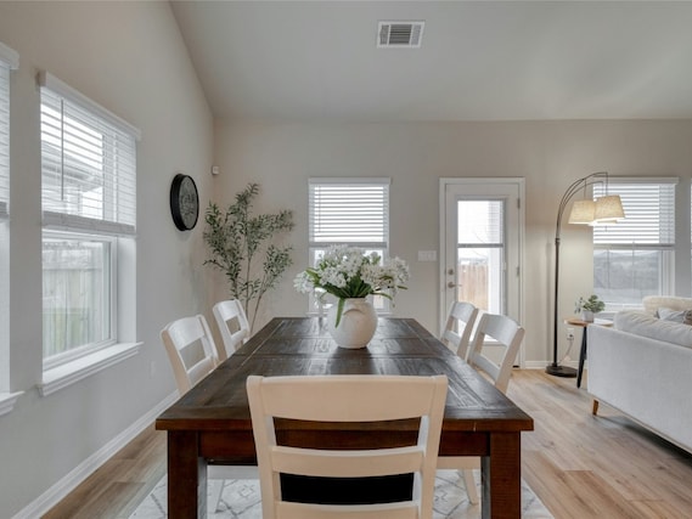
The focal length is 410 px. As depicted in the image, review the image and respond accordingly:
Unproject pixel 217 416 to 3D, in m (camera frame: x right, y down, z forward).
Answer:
(-0.32, 0.39, 1.01)

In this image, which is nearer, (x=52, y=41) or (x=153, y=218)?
(x=52, y=41)

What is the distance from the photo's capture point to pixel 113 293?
263 cm

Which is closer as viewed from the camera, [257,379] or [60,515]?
[257,379]

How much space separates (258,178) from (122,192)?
188cm

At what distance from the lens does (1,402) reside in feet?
5.18

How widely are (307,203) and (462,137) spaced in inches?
70.3

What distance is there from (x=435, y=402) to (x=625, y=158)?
468 cm

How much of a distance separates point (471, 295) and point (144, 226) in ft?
10.5

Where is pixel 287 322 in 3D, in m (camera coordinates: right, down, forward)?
(-0.36, 0.39, 2.50)

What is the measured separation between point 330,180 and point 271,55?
4.26ft

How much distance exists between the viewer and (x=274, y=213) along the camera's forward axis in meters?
4.33

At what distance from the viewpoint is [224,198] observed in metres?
4.34

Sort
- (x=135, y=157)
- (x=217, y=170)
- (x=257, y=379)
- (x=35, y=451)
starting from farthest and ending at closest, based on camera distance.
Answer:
(x=217, y=170), (x=135, y=157), (x=35, y=451), (x=257, y=379)

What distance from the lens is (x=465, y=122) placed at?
434cm

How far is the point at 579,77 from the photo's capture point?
3839 millimetres

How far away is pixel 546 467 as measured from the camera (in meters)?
2.27

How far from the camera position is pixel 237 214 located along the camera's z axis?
4.18 meters

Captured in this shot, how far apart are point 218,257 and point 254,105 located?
1594 mm

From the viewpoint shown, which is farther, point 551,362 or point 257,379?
point 551,362

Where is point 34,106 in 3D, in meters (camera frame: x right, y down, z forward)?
(-1.40, -0.69, 1.82)

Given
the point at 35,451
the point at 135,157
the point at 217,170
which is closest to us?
the point at 35,451

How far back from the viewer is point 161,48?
307cm
